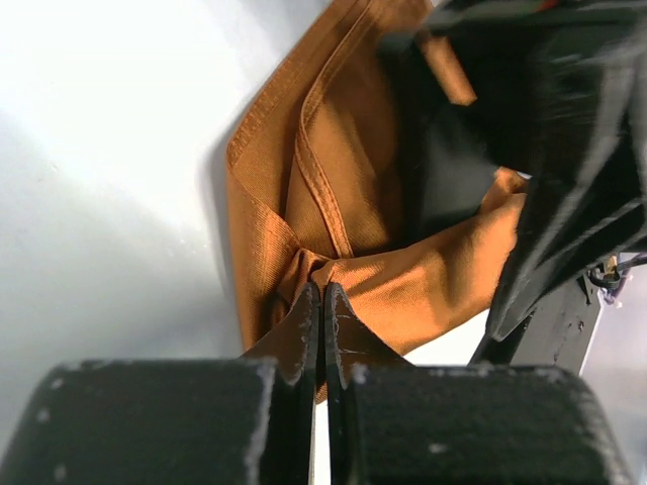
Query: From where this photo was taken, how far away is pixel (348, 288)?
a: 6.6 inches
b: 11.3 inches
Result: a
Query: Pixel (542, 252) and the napkin located at (334, 182): which of them is farther from the lens?
a: the napkin located at (334, 182)
b: pixel (542, 252)
Result: a
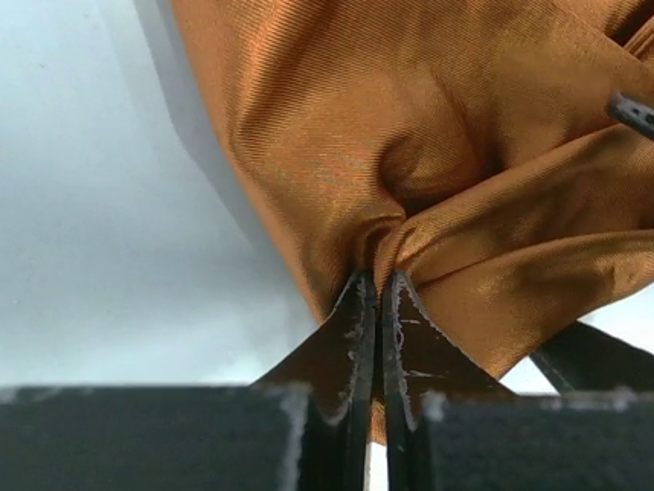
Query: From where this photo was taken, how far away is pixel (631, 385)?
a: 9.2 inches
b: 3.3 inches
c: 5.5 inches
Result: c
Query: Pixel (273, 29) and the cloth located at (473, 118): which of them is farther from the lens?
a: pixel (273, 29)
b: the cloth located at (473, 118)
Result: b
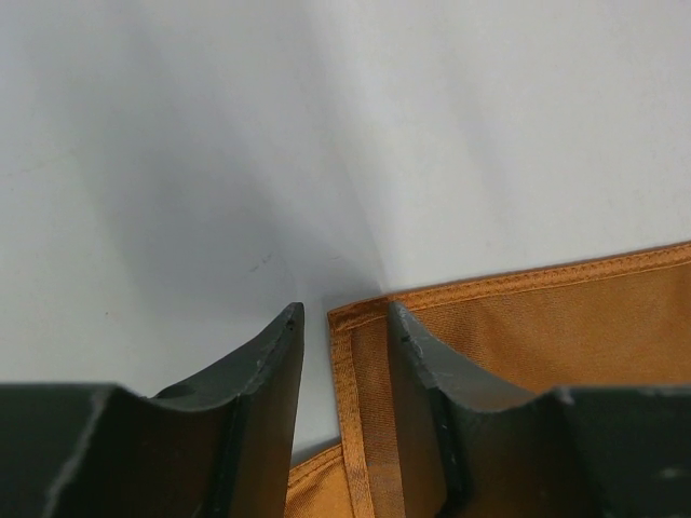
Query: From where this photo was taken, how far away is pixel (233, 161)?
a: 5.6 inches
b: 3.8 inches
Result: a
Query: The napkin located at (561, 313) and pixel (269, 48): which of them is farther from the lens?
a: the napkin located at (561, 313)
b: pixel (269, 48)
Result: a
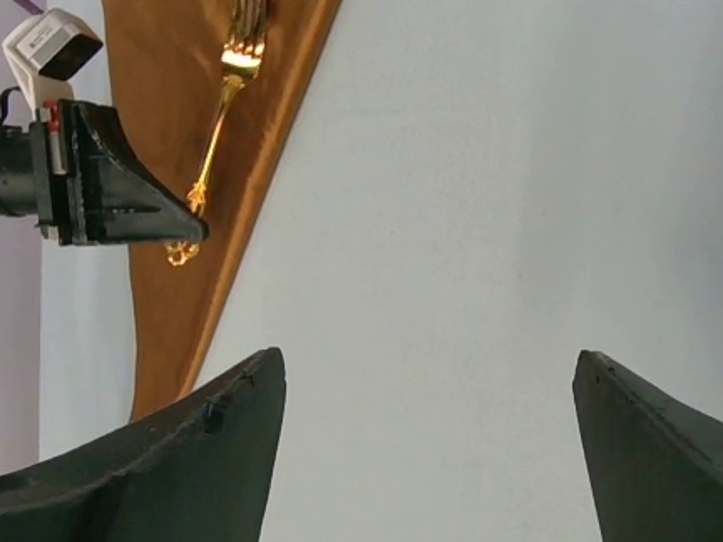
Query: From where this photo was taken, how far away is the utensil located at (226, 91)?
a: 12.0 inches
b: 19.7 inches
Result: b
Query: The napkin located at (168, 15) and pixel (213, 516): which of them is farther from the lens?
a: the napkin located at (168, 15)
b: pixel (213, 516)
Result: a
